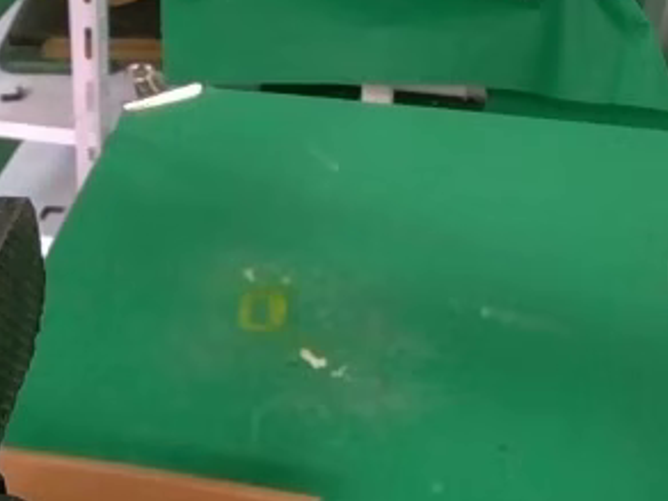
- Could you estimate how far pixel 394,69 is from the camera?
- 1403 millimetres
- Check whether the distance from the camera to pixel 296,342 is below 400 millimetres.
- no
- In this picture, how far from the camera is pixel 611,99?
- 1369 millimetres
- nearer the camera? pixel 593,142 or pixel 298,227
- pixel 298,227
